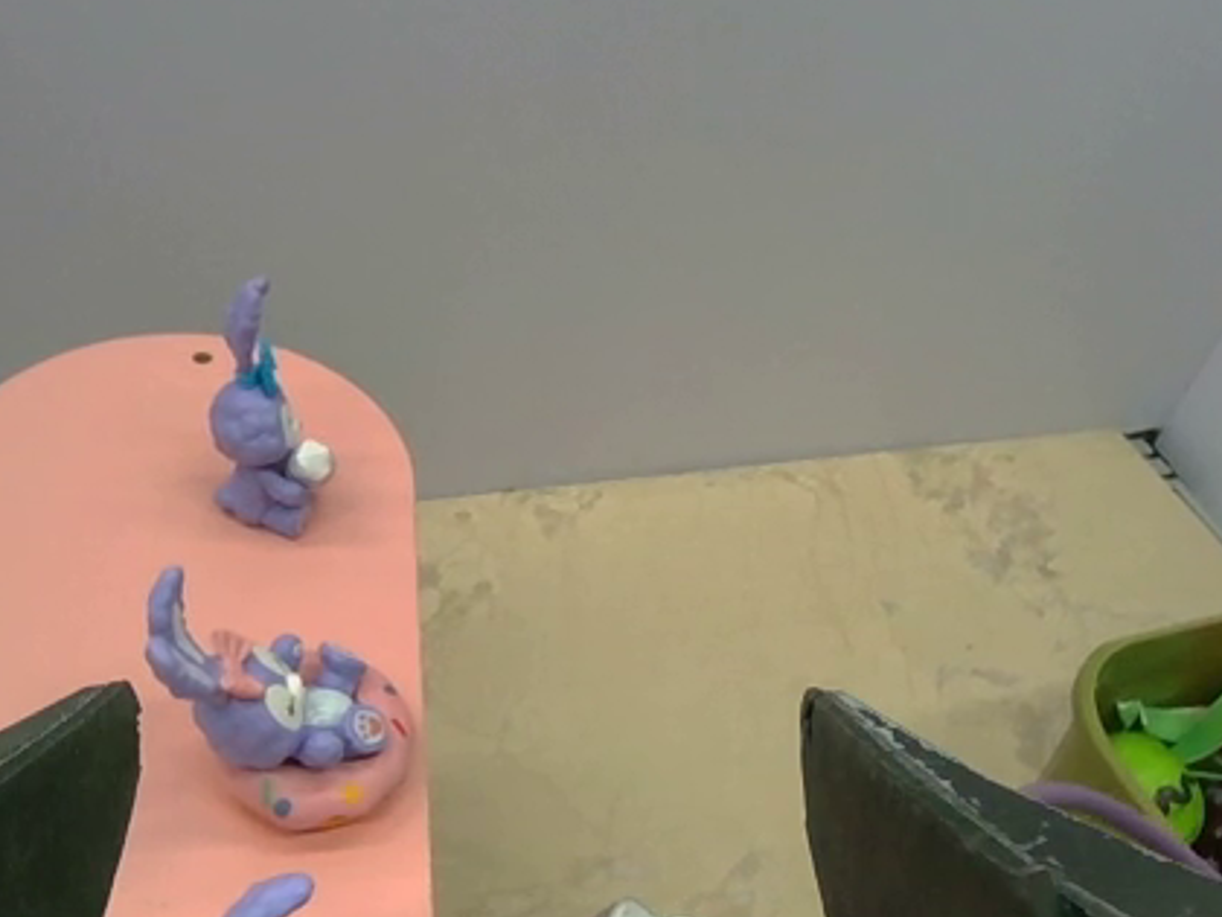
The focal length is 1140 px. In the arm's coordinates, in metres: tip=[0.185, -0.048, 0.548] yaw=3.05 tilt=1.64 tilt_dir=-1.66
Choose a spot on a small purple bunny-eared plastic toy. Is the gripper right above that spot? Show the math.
Small purple bunny-eared plastic toy: at (266, 717)
Where the gripper would land: below the picture
Gap right in the picture ≈ -0.052 m
Gap up in the picture ≈ 0.098 m
Picture right, in the arm's axes = (cos(yaw), sin(yaw)) = (cos(3.05), sin(3.05)) = (-0.996, 0.091)
Picture up, in the arm's axes = (-sin(yaw), cos(yaw)) = (-0.091, -0.996)
Move = gap right × picture right + gap up × picture up = -0.052 × (-0.996, 0.091) + 0.098 × (-0.091, -0.996) = (0.043, -0.102) m
Target = tip + move = (0.185, -0.048) + (0.043, -0.102) = (0.228, -0.150) m
Distance to move = √(0.043² + (-0.102)²) = 0.111 m
Lined up (within 0.02 m)? 0.111 ≥ 0.02, so no
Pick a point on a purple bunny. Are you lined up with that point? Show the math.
Purple bunny: at (280, 470)
Where the gripper would land: below the picture
Gap right in the picture ≈ -0.067 m
Gap up in the picture ≈ 0.217 m
Picture right, in the arm's axes = (cos(yaw), sin(yaw)) = (cos(3.05), sin(3.05)) = (-0.996, 0.091)
Picture up, in the arm's axes = (-sin(yaw), cos(yaw)) = (-0.091, -0.996)
Move = gap right × picture right + gap up × picture up = -0.067 × (-0.996, 0.091) + 0.217 × (-0.091, -0.996) = (0.047, -0.222) m
Target = tip + move = (0.185, -0.048) + (0.047, -0.222) = (0.232, -0.270) m
Distance to move = √(0.047² + (-0.222)²) = 0.227 m
Lined up (within 0.02 m)? 0.227 ≥ 0.02, so no
